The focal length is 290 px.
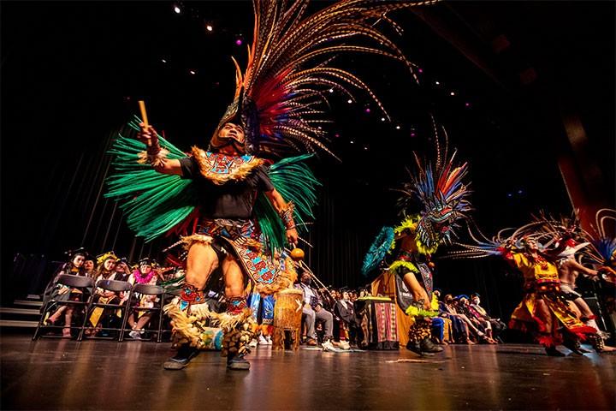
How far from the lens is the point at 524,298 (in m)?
3.95

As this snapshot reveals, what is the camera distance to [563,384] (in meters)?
1.56

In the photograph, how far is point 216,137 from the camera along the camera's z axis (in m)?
2.30

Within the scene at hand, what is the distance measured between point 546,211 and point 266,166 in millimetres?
9211

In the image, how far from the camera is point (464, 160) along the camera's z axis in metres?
8.66

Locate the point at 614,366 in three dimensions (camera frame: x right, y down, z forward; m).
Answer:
(2.60, 1.37, 2.47)

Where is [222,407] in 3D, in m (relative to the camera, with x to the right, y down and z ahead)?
(-0.29, 0.68, 0.98)

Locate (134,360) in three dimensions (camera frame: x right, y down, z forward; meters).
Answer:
(-1.33, 1.19, 2.23)

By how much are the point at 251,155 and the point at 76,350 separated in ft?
8.33

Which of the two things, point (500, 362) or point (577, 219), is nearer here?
point (500, 362)

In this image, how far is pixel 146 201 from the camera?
2.24 m

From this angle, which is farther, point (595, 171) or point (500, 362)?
point (595, 171)

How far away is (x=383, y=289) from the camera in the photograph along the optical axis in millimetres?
6430

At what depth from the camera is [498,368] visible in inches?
91.9

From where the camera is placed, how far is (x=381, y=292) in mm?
6500

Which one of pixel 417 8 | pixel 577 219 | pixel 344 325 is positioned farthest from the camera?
pixel 344 325

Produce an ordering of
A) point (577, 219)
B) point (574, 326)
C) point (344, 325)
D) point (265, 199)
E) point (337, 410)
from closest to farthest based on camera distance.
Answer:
point (337, 410) → point (265, 199) → point (574, 326) → point (577, 219) → point (344, 325)

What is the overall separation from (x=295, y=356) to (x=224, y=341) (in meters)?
1.70

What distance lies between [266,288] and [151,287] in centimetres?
391

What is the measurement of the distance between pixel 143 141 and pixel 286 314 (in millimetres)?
4273

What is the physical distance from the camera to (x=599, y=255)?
17.5 feet

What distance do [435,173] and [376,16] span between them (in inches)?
89.5

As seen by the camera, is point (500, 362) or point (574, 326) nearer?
point (500, 362)
